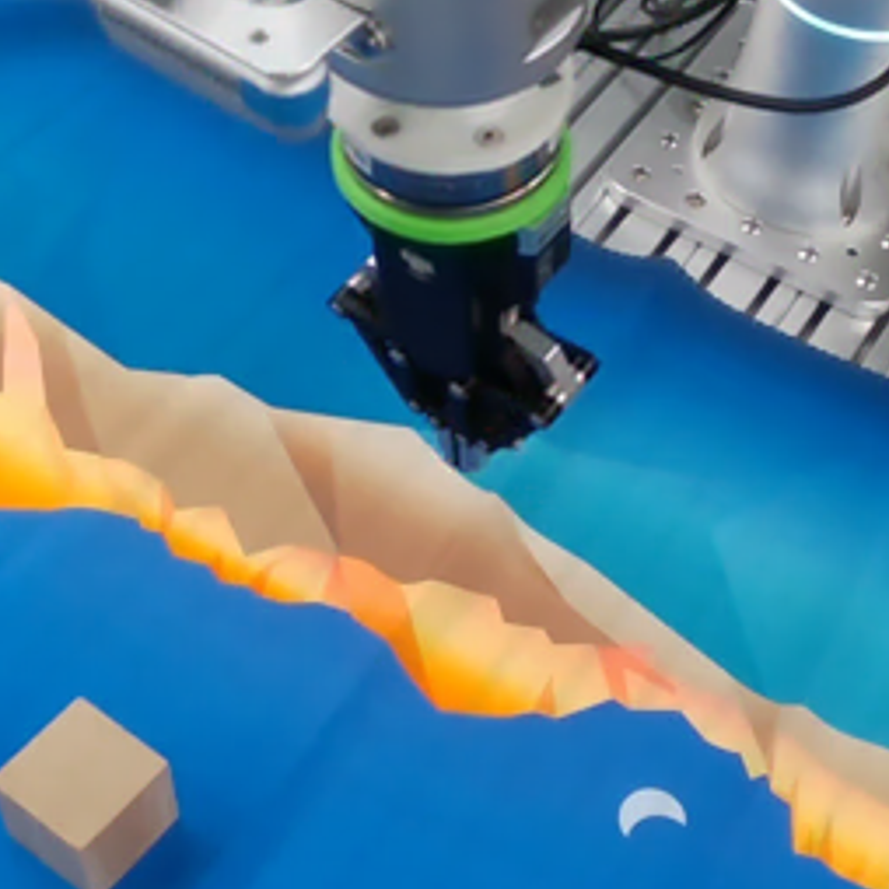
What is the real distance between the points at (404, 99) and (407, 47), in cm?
2.3
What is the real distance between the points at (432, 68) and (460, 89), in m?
0.012
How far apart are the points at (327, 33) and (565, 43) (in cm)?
7.7
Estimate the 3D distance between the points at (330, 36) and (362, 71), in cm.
1.5
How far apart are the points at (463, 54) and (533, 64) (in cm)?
2.7
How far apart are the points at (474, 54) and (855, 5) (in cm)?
57.0
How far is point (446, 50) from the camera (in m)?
0.498
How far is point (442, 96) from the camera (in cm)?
51.3
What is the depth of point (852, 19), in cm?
101.2
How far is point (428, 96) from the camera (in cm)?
51.3
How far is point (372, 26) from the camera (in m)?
0.494
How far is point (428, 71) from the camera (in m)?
0.506
